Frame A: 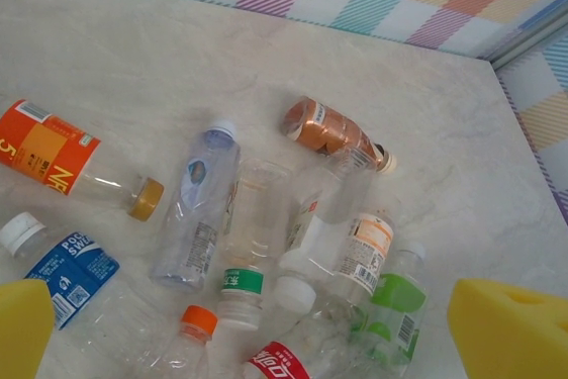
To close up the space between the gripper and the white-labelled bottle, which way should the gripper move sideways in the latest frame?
left
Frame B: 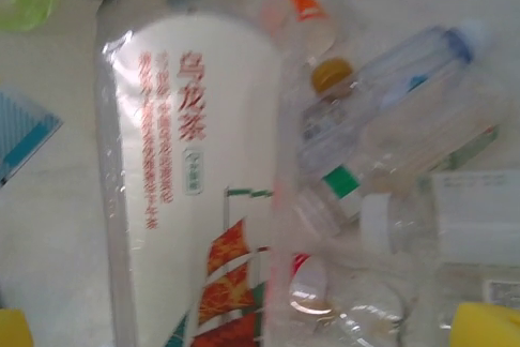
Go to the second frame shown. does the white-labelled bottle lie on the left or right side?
right
